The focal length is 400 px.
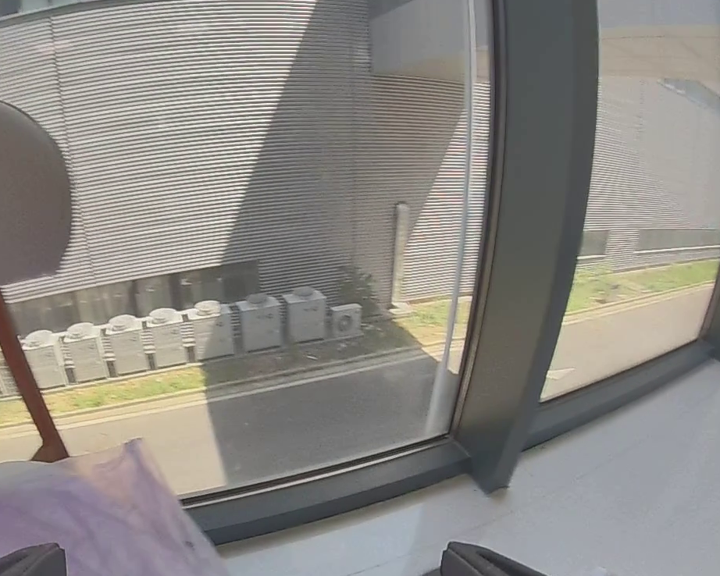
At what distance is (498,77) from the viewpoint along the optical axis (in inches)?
27.52

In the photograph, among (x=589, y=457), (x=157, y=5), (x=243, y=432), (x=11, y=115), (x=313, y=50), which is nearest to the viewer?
(x=11, y=115)

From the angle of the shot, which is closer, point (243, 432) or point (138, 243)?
point (138, 243)

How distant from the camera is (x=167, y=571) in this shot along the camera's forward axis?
20.1 centimetres

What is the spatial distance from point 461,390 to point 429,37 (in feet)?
2.26

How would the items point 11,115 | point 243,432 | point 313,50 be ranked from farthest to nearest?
1. point 243,432
2. point 313,50
3. point 11,115

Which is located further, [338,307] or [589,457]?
[589,457]

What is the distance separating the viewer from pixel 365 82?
0.63 meters

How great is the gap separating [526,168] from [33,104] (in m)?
0.75

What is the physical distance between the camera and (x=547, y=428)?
40.68 inches

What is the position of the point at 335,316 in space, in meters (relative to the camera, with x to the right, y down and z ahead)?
(-0.043, 0.051, 0.738)

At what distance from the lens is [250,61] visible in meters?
0.54

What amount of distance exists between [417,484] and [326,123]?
733mm

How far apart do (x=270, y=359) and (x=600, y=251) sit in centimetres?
92.8

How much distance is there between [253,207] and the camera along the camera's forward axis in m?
0.61

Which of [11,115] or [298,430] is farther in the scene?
[298,430]

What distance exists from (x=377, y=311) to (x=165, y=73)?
530mm

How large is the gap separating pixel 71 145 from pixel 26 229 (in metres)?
0.30

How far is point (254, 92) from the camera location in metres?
0.56

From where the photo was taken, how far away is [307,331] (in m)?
0.72

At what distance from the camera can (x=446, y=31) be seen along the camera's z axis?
25.90 inches

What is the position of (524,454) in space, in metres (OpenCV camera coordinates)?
(0.436, 0.403, 0.990)

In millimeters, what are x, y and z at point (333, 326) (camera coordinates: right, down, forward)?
(-46, 70, 744)
